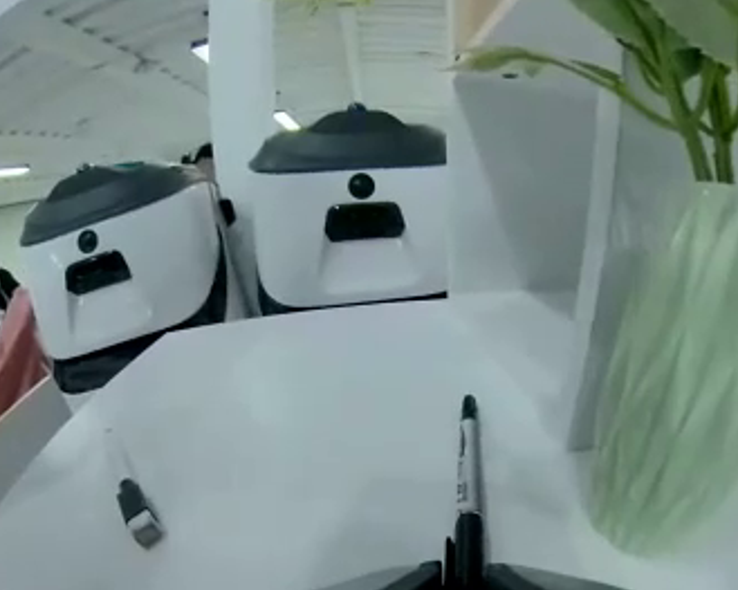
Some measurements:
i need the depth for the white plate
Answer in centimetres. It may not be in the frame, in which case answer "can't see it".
can't see it
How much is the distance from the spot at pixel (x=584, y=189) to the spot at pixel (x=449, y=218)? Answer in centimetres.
Approximately 17.0 cm.
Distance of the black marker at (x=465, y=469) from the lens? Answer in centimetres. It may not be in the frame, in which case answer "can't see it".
Close to 13.5 cm.
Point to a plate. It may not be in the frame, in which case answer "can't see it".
can't see it
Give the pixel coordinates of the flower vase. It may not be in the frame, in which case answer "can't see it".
(x=703, y=369)
